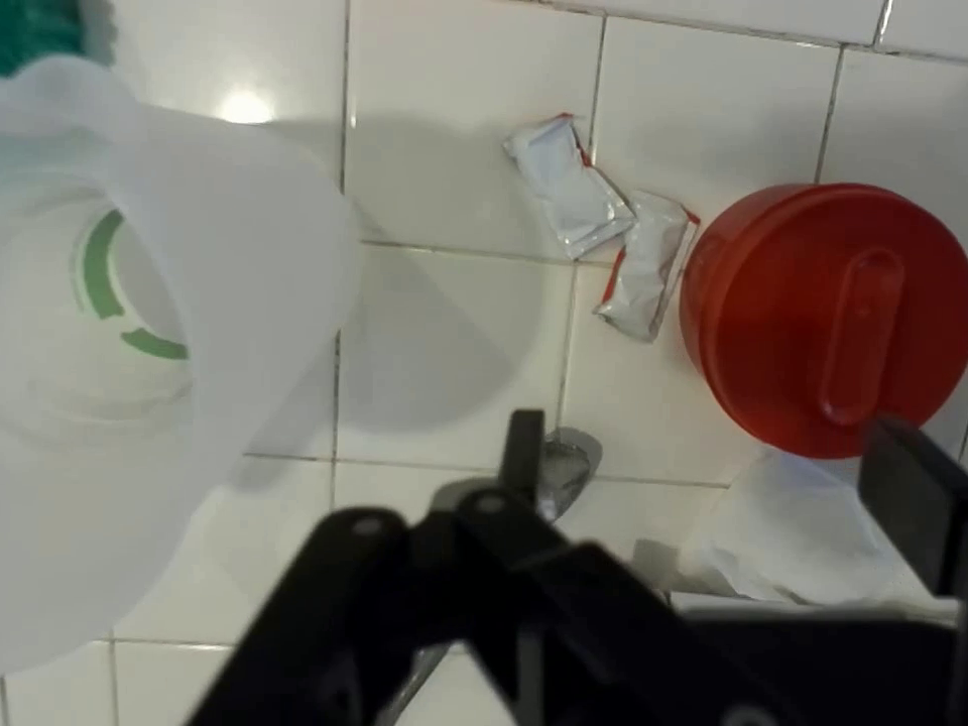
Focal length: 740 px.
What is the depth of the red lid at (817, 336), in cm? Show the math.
Real span ≈ 11.5 cm
Edges: (723, 404), (954, 237)
Apparent span = √((954 - 723)² + (404 - 237)²) = 285 px
Distance = focal length · real span / apparent span = 740 · 11.5 / 285 = 29.9 cm
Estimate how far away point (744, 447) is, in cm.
39.3
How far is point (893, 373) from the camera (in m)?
0.314
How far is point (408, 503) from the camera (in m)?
0.384
